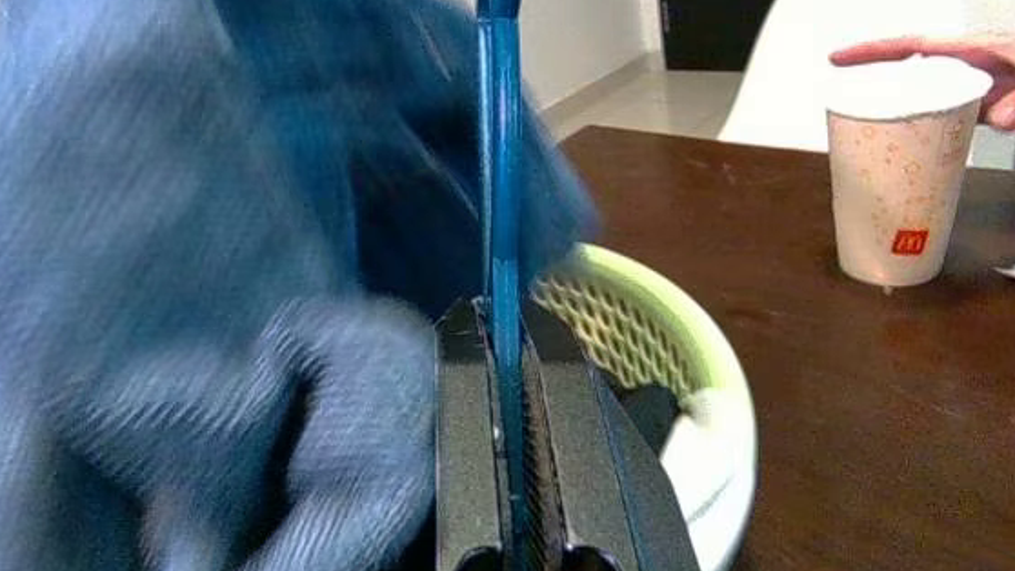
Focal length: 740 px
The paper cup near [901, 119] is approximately 8cm in width.
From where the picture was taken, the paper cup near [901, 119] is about 42cm away.
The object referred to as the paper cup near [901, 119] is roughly 14cm long.
